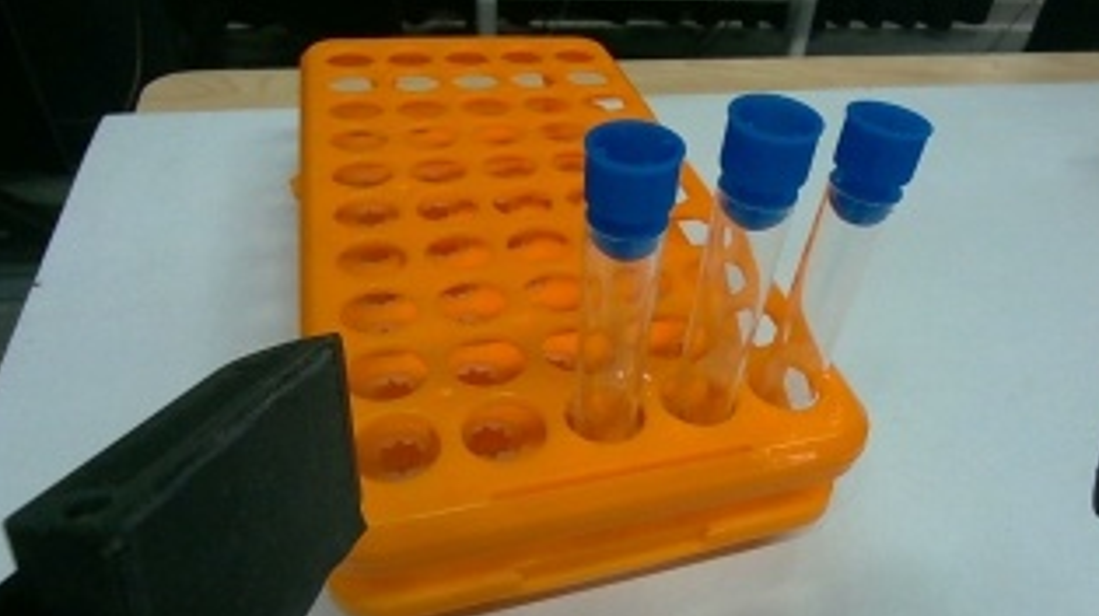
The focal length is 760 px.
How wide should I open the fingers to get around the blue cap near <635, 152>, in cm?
1.4 centimeters or so.

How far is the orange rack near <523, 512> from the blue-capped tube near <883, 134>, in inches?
My estimate is 3.9 inches.

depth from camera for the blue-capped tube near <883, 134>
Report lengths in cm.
Around 13.5 centimeters.

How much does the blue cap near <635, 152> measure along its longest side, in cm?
Maybe 2.3 centimeters.

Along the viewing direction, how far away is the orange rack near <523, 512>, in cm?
It's 15.3 centimeters away.

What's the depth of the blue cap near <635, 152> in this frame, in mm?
About 126 millimeters.

